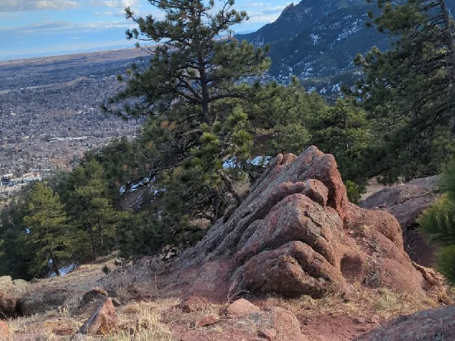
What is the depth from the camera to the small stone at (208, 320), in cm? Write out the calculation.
Opposite edges: (194, 324), (218, 318)
Real span across the view: about 35.5 cm
Span in pixels = sqrt((218 - 194)^2 + (324 - 318)^2) = 25 px
Focal length: about 460 px
Depth = focal length * real span / span in pixels = 460 * 35.5 / 25 = 653.2 cm
